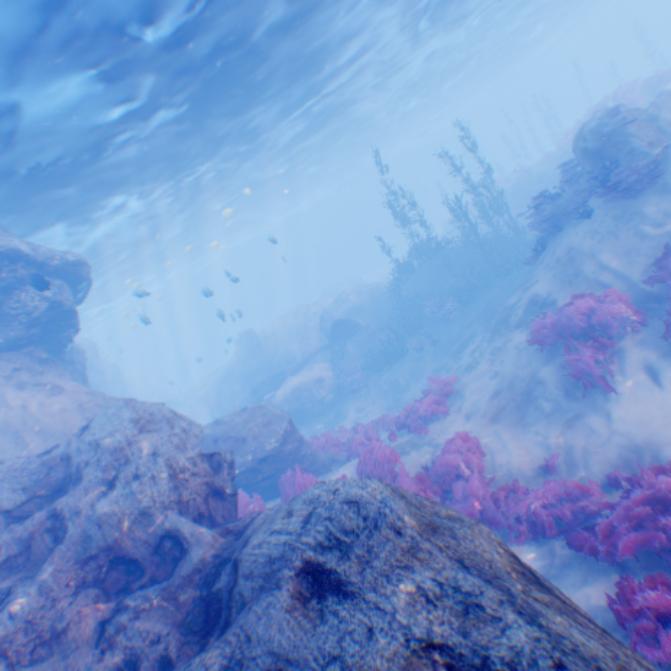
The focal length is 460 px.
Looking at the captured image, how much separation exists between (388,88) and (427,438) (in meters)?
27.0

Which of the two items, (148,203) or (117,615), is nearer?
(117,615)

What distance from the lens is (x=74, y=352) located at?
1894 centimetres

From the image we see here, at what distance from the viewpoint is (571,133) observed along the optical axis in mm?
28342

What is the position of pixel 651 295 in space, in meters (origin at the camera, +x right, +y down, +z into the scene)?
(7.62, -0.97, 10.57)

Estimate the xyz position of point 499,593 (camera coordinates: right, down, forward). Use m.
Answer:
(1.26, 1.95, 3.60)

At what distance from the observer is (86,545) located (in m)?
7.76

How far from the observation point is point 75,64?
447 inches

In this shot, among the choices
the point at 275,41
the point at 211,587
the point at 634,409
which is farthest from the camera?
the point at 275,41

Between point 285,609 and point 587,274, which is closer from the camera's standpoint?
point 285,609

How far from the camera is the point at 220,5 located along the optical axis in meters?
12.1

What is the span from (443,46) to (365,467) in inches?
1124

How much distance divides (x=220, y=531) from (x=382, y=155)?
66163mm

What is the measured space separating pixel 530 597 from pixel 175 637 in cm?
443

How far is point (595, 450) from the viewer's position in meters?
8.94

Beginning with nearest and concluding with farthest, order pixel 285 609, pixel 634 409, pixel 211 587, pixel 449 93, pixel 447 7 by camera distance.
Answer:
pixel 285 609
pixel 211 587
pixel 634 409
pixel 447 7
pixel 449 93

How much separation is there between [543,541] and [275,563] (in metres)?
5.15

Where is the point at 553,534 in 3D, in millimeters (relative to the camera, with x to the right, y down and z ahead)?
(3754, 3379, 7964)

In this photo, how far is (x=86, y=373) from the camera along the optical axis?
1950 centimetres

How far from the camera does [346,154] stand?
1835 inches

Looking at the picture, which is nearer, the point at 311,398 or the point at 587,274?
the point at 587,274

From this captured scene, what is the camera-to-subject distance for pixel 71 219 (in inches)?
835

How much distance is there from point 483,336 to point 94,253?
78.5 feet
